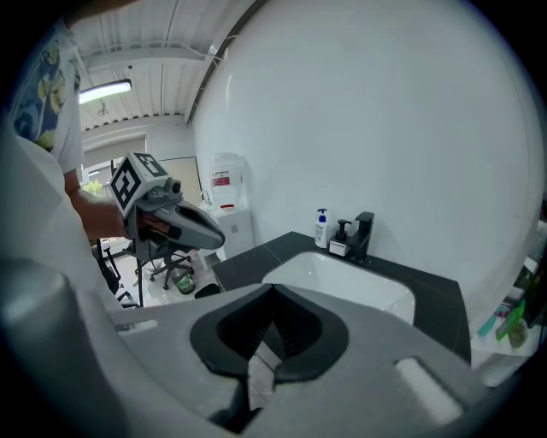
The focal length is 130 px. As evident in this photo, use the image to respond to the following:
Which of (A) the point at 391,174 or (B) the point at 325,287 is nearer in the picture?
(A) the point at 391,174

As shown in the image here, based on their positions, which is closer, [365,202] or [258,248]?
[365,202]

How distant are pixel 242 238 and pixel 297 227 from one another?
1.708 feet

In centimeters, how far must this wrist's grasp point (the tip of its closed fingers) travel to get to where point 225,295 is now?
3.8

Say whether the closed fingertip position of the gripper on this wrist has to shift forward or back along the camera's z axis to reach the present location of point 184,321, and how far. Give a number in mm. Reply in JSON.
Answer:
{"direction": "back", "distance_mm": 60}

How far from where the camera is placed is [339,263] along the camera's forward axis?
0.446m

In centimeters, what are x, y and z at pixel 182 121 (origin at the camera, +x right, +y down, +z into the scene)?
(-215.2, -228.5, 221.3)

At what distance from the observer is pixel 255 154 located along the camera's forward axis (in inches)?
32.74

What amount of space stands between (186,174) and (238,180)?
7.219 feet

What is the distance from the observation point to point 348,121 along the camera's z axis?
1.232ft

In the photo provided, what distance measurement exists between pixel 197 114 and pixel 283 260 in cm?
296.2

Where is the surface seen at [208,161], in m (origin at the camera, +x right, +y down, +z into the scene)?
(-0.960, -0.853, 1.688)

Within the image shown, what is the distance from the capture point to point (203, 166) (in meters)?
1.980

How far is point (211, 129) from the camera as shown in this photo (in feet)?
4.517

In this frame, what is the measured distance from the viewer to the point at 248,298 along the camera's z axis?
7.8 centimetres

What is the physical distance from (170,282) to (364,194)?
6.611 feet

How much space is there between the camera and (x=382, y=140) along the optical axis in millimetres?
315

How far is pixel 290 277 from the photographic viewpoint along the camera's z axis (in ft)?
1.504

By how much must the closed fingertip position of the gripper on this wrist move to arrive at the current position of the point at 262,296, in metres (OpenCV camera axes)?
(-0.001, 0.004, -0.020)

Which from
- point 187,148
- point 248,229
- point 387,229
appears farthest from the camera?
point 187,148

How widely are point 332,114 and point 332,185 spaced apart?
295 mm

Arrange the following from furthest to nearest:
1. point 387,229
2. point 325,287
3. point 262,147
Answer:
point 262,147
point 325,287
point 387,229

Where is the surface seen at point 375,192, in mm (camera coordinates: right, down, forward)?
(359, -96, 383)

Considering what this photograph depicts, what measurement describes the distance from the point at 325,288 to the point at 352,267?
14.4 cm

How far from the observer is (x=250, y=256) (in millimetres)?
540

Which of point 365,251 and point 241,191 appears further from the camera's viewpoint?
point 241,191

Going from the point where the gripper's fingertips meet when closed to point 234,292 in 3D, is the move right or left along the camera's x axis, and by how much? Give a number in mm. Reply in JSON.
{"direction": "left", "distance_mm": 22}
